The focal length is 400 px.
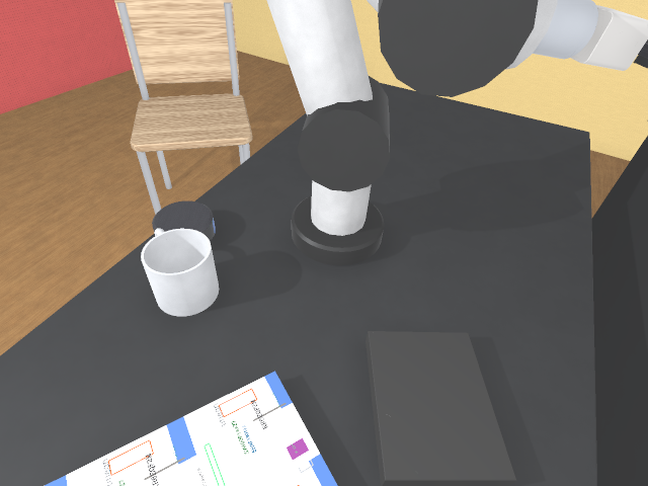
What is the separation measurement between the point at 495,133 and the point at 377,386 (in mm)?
712

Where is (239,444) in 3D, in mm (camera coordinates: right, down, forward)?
(-78, 187, 366)

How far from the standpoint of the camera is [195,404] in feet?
1.349

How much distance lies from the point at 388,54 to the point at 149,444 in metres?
0.391

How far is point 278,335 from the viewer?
477 millimetres

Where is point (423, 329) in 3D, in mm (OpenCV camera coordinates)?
(125, 108, 495)

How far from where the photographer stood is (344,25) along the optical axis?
0.393 meters

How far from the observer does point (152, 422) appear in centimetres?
39.6

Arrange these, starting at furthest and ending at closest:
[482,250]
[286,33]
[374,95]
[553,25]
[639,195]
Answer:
[639,195] > [482,250] > [374,95] > [286,33] > [553,25]

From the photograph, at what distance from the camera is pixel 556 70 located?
94.02 inches

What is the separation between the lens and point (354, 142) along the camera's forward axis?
0.442 metres

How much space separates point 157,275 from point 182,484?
0.685ft

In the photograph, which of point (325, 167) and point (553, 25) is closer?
point (553, 25)

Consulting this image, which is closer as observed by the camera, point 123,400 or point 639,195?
point 123,400

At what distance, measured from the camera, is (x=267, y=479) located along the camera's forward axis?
1.138ft

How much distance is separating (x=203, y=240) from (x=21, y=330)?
50.40 inches

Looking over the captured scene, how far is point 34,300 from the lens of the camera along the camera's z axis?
1457mm

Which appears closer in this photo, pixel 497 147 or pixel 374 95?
pixel 374 95

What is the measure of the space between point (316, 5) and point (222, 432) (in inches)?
16.24

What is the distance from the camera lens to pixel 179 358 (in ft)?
1.470

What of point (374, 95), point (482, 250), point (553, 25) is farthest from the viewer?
point (482, 250)

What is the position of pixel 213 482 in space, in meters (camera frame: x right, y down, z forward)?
(-0.096, 0.208, 0.343)

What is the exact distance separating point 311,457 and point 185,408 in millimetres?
141
